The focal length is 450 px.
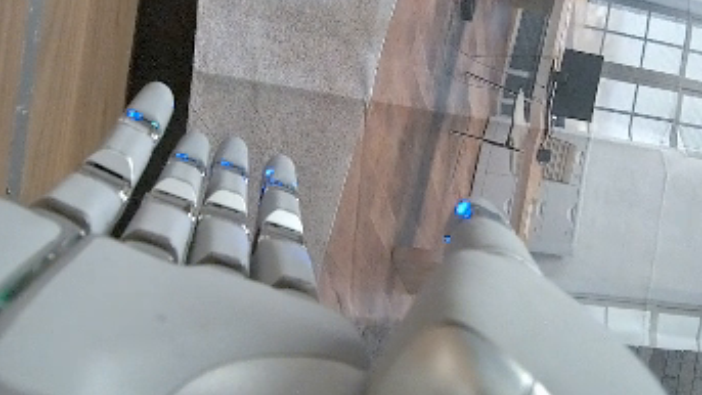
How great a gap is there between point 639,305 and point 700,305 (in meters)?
0.095

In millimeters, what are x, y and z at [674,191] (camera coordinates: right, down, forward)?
(414, -11, 634)

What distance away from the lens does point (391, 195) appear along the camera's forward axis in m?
0.530

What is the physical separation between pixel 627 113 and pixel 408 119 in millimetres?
291

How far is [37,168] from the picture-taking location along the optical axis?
0.273m

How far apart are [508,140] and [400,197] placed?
0.149 metres

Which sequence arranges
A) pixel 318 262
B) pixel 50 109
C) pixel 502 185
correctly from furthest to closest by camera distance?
pixel 502 185 > pixel 318 262 > pixel 50 109

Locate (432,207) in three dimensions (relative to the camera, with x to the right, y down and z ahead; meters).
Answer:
(0.093, 0.009, 0.546)

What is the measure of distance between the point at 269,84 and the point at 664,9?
50.9 cm

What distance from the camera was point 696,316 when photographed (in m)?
0.667

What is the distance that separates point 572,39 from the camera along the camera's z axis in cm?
56.8

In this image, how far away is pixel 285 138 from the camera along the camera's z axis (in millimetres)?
487

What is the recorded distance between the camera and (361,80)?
503 mm

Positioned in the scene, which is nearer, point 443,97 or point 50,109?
point 50,109

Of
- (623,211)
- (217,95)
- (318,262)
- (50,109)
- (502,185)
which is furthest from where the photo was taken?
(623,211)

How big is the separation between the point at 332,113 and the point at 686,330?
0.549m

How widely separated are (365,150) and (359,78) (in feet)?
0.245

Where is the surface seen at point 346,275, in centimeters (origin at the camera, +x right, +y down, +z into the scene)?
(-0.7, 8.0, 52.7)

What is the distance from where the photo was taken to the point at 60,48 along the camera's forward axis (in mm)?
278

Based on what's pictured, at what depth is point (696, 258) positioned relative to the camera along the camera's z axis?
656 mm

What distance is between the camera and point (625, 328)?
25.19 inches

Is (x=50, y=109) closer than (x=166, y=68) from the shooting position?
Yes

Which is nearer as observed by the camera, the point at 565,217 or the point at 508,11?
the point at 508,11
